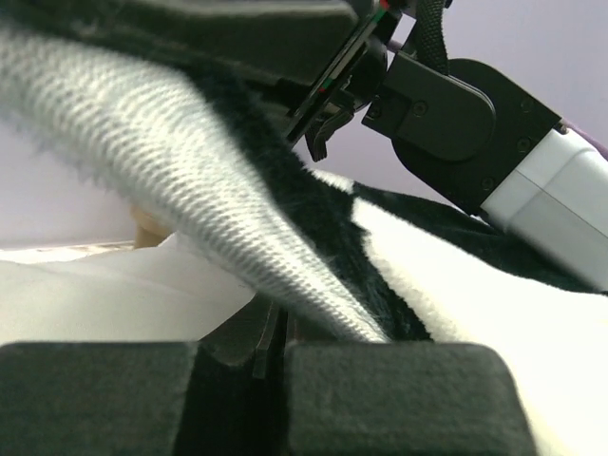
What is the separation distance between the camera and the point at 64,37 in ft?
0.159

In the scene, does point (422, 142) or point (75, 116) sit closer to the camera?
point (75, 116)

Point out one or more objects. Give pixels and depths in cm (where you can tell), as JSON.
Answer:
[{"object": "ribbed hem", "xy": [218, 228], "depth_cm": 6.4}, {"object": "pillow", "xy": [95, 294]}]

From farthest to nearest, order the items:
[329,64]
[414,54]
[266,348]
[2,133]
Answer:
1. [2,133]
2. [414,54]
3. [329,64]
4. [266,348]

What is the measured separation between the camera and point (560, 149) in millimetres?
166

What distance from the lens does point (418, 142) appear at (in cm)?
17.0

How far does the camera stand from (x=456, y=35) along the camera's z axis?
1.997 feet

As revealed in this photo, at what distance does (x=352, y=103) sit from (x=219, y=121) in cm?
12.1

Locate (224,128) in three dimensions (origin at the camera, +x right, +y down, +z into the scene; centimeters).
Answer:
(-1.6, -2.0, 7.0)

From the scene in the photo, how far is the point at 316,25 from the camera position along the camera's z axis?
8.5 centimetres

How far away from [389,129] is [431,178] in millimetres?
32

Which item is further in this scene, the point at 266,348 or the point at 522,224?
the point at 522,224

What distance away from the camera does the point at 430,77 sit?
0.159 metres

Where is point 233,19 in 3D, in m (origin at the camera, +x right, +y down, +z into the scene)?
(-0.013, -0.038, 0.066)

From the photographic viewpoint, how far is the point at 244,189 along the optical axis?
0.227 ft

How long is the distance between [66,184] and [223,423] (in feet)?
2.010

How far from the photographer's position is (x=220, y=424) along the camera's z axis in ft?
0.157

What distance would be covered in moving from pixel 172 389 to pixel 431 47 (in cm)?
17.3
